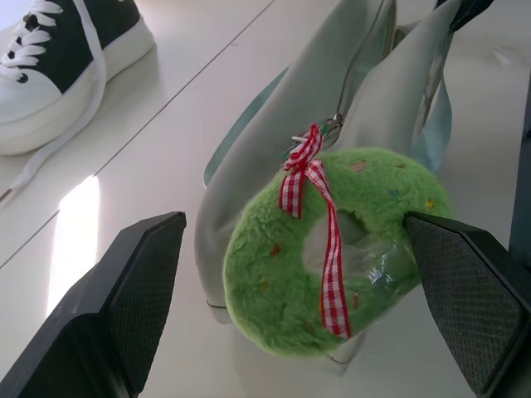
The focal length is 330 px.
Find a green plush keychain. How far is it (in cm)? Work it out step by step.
Location: (297, 307)
Edges: (252, 341), (405, 156)
Size in the image = √((405 - 252)² + (341 - 156)²) = 240 px
Actual size ≈ 7.8 cm
Depth = focal length × actual size / size in the image = 330 × 7.8 / 240 = 10.7 cm
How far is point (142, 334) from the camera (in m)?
0.069
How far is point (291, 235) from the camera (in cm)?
10.3
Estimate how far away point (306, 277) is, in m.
0.103
